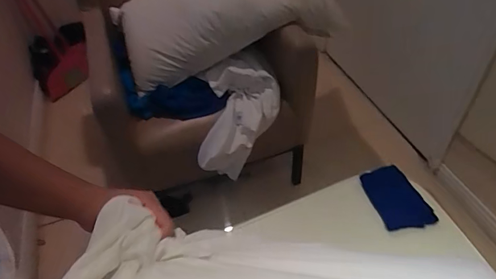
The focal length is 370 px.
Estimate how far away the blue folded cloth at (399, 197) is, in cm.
78.7
